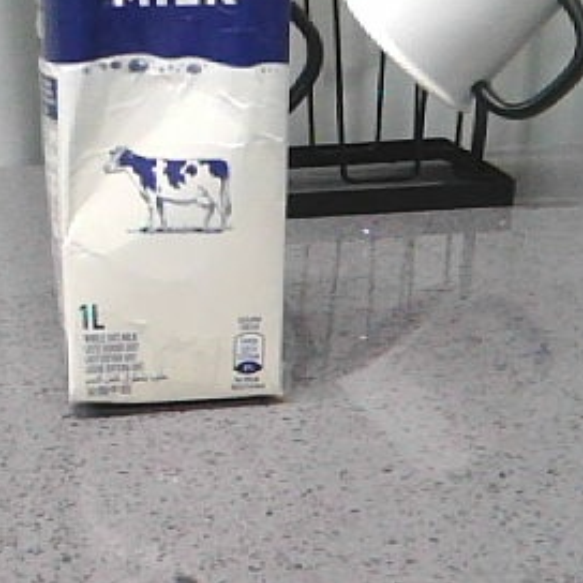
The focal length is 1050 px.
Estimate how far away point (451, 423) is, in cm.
34.3
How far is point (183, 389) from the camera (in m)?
0.35
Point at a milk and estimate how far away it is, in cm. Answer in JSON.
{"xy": [166, 61], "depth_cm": 31.0}
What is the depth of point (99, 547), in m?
0.28
